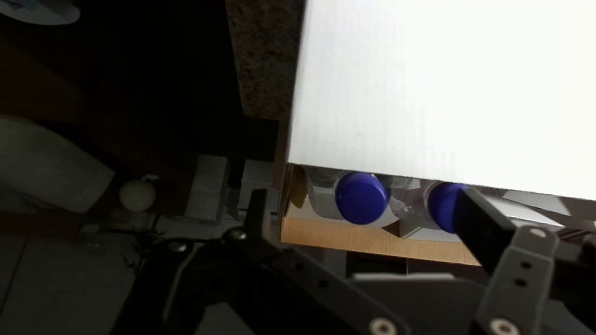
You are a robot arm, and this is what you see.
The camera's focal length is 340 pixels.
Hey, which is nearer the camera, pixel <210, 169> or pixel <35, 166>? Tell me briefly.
Going with pixel <35, 166>.
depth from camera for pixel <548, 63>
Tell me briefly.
Maybe 0.26 m.
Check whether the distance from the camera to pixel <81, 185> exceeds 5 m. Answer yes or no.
No.
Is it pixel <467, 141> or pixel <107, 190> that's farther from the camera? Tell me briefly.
Pixel <107, 190> is more distant.
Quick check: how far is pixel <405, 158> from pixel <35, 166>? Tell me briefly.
Estimated: 2.35 m.
